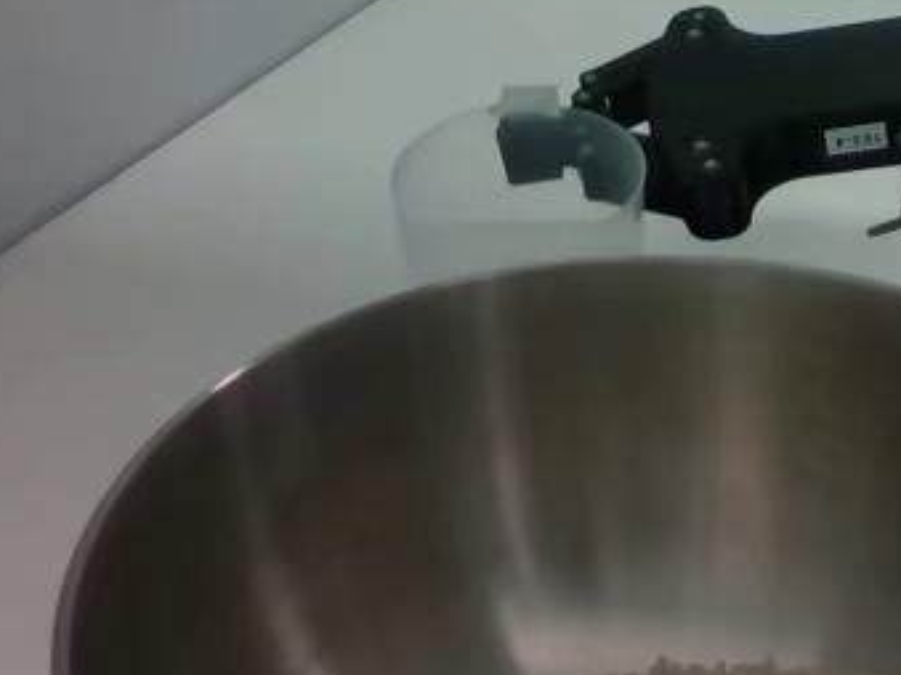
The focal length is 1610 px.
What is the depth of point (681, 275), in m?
0.40
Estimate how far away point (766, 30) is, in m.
0.80
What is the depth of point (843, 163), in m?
0.46
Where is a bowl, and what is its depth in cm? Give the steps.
Location: (508, 487)
Opposite edges: (689, 261), (689, 660)
Span in pixels = 660 - 261 = 399 px
True span ≈ 9.5 cm
Depth = focal length · true span / span in pixels = 1610 · 9.5 / 399 = 38.3 cm
